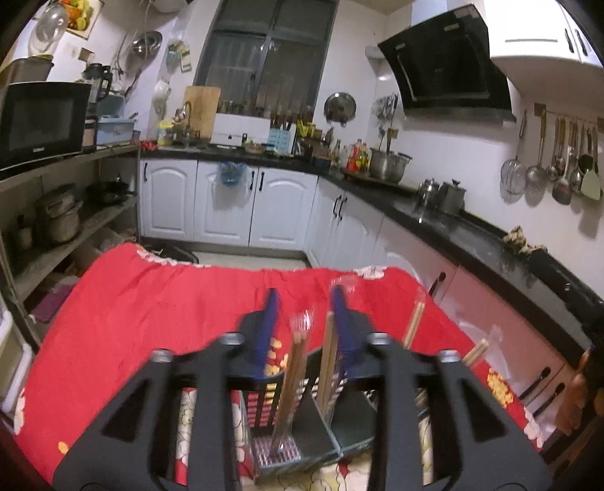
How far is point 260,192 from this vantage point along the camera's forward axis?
152.2 cm

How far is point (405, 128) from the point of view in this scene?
1484 mm

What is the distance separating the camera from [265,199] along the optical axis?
155.0cm

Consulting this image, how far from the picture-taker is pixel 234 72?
1697 mm

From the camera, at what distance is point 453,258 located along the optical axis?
505 mm

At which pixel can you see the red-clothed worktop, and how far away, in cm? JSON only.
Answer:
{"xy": [151, 302], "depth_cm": 33.6}

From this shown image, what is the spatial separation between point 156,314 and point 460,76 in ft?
4.866

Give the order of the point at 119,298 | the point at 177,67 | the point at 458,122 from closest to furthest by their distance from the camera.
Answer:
the point at 119,298, the point at 458,122, the point at 177,67

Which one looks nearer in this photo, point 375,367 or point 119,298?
point 375,367

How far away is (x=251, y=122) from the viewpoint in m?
1.800

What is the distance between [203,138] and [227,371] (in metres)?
2.060

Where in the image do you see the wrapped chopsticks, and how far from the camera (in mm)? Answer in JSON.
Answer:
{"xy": [293, 372], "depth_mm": 100}

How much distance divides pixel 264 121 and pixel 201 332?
6.304 feet

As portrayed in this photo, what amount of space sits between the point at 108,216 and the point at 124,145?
43.4cm

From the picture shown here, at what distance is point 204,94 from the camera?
157.5 centimetres

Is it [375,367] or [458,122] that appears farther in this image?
[458,122]

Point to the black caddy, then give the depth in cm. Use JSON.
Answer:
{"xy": [298, 427], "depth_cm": 18.3}

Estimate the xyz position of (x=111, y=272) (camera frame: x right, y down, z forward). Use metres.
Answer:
(-0.380, 0.064, 0.348)

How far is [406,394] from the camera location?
5.0 cm

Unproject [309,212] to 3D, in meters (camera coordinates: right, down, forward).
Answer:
(0.054, -0.203, 1.654)
